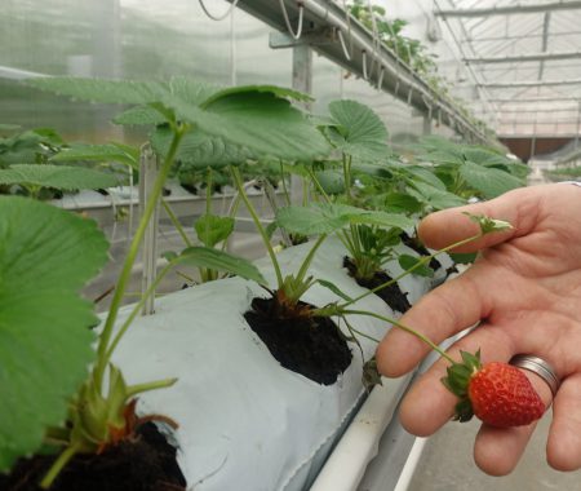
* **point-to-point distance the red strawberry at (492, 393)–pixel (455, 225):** 0.109m
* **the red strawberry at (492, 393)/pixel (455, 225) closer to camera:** The red strawberry at (492, 393)
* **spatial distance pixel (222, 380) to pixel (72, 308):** 0.096m
